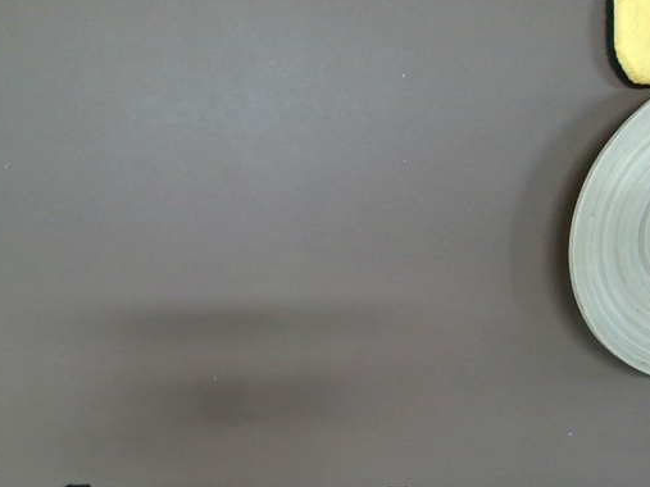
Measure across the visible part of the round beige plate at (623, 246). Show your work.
Real size ≈ 22.7 cm
Edge pixels: (624, 124), (624, 360)
Size in the image = 360 − 124 = 236 px
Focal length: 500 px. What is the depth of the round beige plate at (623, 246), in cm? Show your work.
Depth = focal length × real size / size in the image = 500 × 22.7 / 236 = 48.1 cm
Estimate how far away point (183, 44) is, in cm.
43.6
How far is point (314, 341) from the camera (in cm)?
50.2
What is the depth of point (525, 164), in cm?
47.2
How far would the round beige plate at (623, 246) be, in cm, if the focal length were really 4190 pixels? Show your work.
Depth = focal length × real size / size in the image = 4190 × 22.7 / 236 = 403.0 cm
